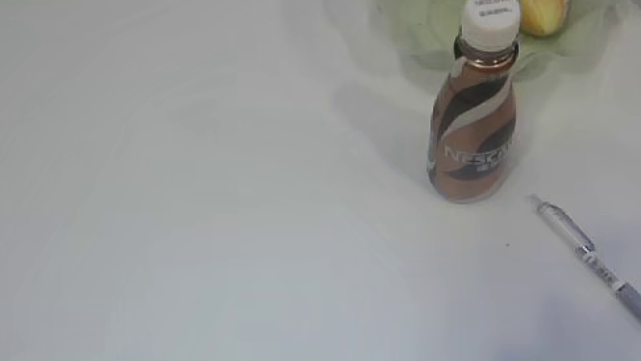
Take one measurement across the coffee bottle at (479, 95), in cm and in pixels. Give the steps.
Physical size ≈ 4.6 cm
Opposite edges: (440, 91), (513, 100)
Size in pixels = √((513 - 440)² + (100 - 91)²) = 74 px
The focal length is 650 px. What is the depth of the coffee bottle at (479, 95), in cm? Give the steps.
Depth = focal length × physical size / size in pixels = 650 × 4.6 / 74 = 40.4 cm
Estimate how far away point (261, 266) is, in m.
0.46
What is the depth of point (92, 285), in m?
0.45
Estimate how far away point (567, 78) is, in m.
0.54
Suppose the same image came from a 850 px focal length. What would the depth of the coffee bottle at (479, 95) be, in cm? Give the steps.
Depth = focal length × physical size / size in pixels = 850 × 4.6 / 74 = 52.8 cm
